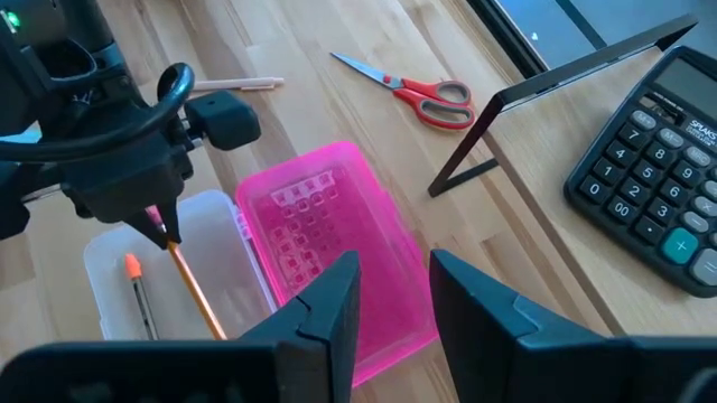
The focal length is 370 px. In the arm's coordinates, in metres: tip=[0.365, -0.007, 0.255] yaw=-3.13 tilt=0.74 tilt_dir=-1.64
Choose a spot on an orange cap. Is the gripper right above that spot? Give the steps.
Orange cap: pixel (132, 268)
Where the gripper would land: (354, 321)
Gap right in the picture ≈ -0.212 m
Gap up in the picture ≈ 0.043 m
Picture right, in the arm's axes = (cos(yaw), sin(yaw)) = (cos(-3.13), sin(-3.13)) = (-1.000, -0.012)
Picture up, in the arm's axes = (-sin(yaw), cos(yaw)) = (0.012, -1.000)
Move = gap right · picture right + gap up · picture up = -0.212 · (-1.000, -0.012) + 0.043 · (0.012, -1.000) = (0.213, -0.040) m
New position = tip + move = (0.365, -0.007) + (0.213, -0.040) = (0.578, -0.047) m
Length of the move = √(0.213² + (-0.040)²) = 0.217 m
Lined up (within 0.02 m)? 0.217 ≥ 0.02, so no
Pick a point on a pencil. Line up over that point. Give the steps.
Pencil: pixel (210, 318)
Where the gripper would land: (354, 321)
Gap right in the picture ≈ -0.133 m
Gap up in the picture ≈ 0.000 m
Picture right, in the arm's axes = (cos(yaw), sin(yaw)) = (cos(-3.13), sin(-3.13)) = (-1.000, -0.012)
Picture up, in the arm's axes = (-sin(yaw), cos(yaw)) = (0.012, -1.000)
Move = gap right · picture right + gap up · picture up = -0.133 · (-1.000, -0.012) + 0.000 · (0.012, -1.000) = (0.133, 0.002) m
New position = tip + move = (0.365, -0.007) + (0.133, 0.002) = (0.498, -0.005) m
Length of the move = √(0.133² + 0.002²) = 0.133 m
Lined up before moving (within 0.02 m)? 0.133 ≥ 0.02, so no
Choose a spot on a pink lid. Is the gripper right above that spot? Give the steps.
Pink lid: pixel (317, 206)
Where the gripper would land: (354, 321)
Gap right in the picture ≈ -0.042 m
Gap up in the picture ≈ 0.115 m
Picture right, in the arm's axes = (cos(yaw), sin(yaw)) = (cos(-3.13), sin(-3.13)) = (-1.000, -0.012)
Picture up, in the arm's axes = (-sin(yaw), cos(yaw)) = (0.012, -1.000)
Move = gap right · picture right + gap up · picture up = -0.042 · (-1.000, -0.012) + 0.115 · (0.012, -1.000) = (0.043, -0.114) m
New position = tip + move = (0.365, -0.007) + (0.043, -0.114) = (0.408, -0.121) m
Length of the move = √(0.043² + (-0.114)²) = 0.122 m
Lined up (within 0.02 m)? 0.122 ≥ 0.02, so no
